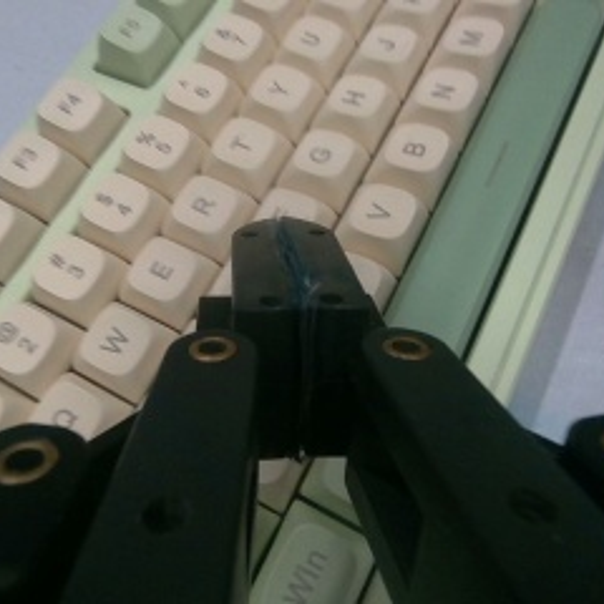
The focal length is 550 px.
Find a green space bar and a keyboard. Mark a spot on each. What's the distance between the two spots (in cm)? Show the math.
Green space bar: pixel (459, 260), depth: about 11.5 cm
Keyboard: pixel (398, 119), depth: about 13.3 cm
Difference in the image plane: about 3.7 cm
Depth difference = 13.3 - 11.5 = 1.8 cm
Distance = sqrt(difference in the image plane^2 + depth difference^2) = sqrt(3.7^2 + 1.8^2) = 4.1 cm
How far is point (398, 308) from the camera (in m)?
0.113
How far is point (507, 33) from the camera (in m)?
0.138
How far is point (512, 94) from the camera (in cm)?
13.0
